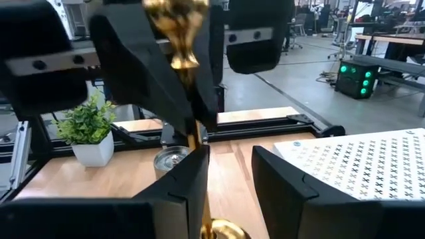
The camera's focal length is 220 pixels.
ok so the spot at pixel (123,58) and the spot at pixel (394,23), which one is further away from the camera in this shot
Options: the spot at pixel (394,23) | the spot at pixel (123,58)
the spot at pixel (394,23)
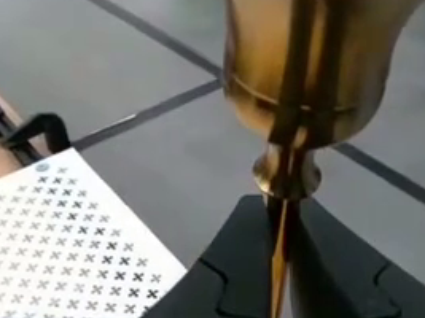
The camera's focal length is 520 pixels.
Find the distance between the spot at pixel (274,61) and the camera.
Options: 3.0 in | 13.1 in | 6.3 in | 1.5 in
3.0 in
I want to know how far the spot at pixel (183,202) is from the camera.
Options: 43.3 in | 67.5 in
67.5 in
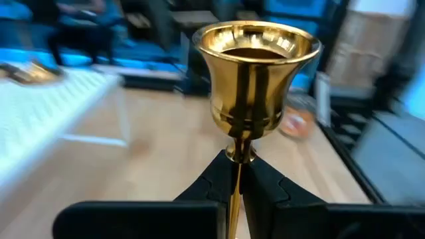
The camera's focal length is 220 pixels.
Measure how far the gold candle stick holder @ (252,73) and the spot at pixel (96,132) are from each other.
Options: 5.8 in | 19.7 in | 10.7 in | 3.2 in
19.7 in
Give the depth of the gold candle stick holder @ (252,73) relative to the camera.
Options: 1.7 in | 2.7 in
2.7 in
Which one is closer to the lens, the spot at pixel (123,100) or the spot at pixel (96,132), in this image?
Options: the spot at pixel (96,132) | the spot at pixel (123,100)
the spot at pixel (96,132)
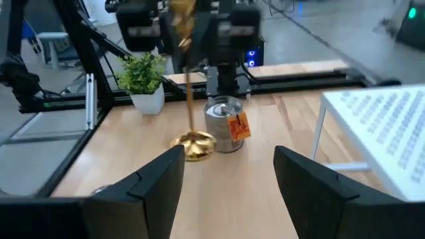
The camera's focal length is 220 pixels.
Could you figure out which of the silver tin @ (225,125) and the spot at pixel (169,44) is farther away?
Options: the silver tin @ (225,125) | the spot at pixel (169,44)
the silver tin @ (225,125)
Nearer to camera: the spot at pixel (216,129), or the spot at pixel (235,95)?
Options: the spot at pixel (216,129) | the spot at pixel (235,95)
the spot at pixel (216,129)
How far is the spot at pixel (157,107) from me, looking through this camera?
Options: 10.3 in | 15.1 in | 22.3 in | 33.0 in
22.3 in
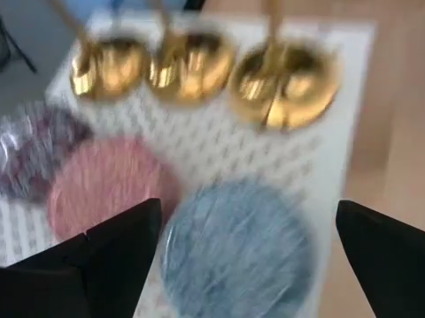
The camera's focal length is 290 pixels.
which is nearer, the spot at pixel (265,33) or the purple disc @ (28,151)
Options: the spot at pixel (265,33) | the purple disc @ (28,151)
the purple disc @ (28,151)
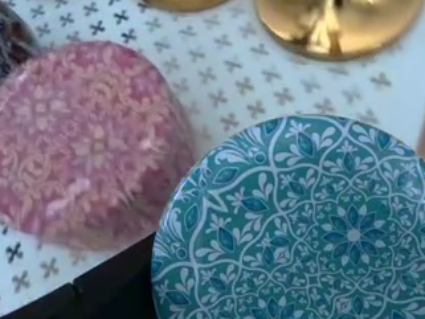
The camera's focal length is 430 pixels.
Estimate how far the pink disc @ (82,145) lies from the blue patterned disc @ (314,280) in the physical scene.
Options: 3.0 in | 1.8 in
3.0 in
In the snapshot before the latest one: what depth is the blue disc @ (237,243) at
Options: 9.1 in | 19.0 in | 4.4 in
4.4 in
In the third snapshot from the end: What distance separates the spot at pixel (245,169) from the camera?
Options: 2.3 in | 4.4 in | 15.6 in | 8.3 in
15.6 in
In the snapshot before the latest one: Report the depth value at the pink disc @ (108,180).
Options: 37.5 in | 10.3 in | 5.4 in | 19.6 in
5.4 in
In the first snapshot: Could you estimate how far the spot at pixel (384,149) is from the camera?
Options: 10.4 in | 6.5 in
10.4 in
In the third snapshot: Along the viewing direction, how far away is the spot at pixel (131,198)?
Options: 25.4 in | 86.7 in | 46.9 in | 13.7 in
13.7 in
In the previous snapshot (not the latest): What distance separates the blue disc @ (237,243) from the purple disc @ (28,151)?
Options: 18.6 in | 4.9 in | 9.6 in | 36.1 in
4.9 in
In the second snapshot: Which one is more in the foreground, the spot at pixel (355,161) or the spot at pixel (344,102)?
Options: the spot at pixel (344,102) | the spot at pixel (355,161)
the spot at pixel (344,102)
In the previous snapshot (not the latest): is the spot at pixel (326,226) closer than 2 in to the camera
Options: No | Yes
No
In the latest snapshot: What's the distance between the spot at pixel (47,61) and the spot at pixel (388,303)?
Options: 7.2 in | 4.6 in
4.6 in
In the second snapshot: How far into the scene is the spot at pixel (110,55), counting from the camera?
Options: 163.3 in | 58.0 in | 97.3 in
97.3 in
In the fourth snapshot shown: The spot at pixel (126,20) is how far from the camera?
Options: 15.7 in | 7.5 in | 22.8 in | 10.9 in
10.9 in
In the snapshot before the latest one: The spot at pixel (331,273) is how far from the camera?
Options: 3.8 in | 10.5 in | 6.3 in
10.5 in
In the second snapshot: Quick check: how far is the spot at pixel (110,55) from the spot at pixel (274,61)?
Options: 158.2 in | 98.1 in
98.1 in
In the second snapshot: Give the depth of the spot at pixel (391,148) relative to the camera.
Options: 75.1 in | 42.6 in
75.1 in
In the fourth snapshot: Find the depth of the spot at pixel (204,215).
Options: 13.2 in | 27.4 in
13.2 in
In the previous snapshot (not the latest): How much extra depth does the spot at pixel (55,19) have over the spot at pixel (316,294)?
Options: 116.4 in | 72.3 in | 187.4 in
72.3 in
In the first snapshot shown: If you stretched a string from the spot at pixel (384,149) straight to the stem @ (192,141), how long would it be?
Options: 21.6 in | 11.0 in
11.0 in
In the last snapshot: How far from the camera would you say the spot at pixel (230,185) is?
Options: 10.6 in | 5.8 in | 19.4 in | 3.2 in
3.2 in
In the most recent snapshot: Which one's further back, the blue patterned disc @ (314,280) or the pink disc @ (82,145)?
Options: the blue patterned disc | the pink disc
the pink disc
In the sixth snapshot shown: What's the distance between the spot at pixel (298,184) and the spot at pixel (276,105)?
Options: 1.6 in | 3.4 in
3.4 in
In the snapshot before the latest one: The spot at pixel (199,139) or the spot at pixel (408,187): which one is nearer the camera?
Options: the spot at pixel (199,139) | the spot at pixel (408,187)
the spot at pixel (199,139)
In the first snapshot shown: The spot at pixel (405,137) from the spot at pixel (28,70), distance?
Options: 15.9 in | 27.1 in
15.9 in
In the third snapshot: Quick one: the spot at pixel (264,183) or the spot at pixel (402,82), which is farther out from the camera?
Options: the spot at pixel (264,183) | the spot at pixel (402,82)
the spot at pixel (402,82)
